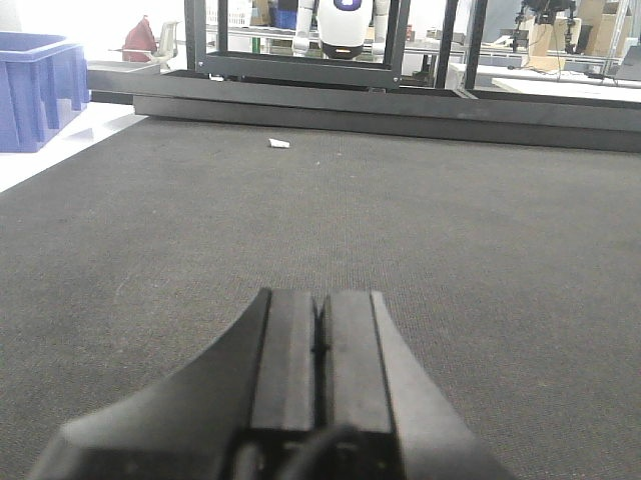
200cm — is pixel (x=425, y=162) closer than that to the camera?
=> Yes
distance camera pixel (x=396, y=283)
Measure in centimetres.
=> 43.0cm
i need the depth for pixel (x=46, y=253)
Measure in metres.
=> 0.439m
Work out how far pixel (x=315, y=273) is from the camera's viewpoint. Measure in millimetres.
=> 437mm
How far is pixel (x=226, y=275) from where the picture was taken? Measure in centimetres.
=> 42.2cm
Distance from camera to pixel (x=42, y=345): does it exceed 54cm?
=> No
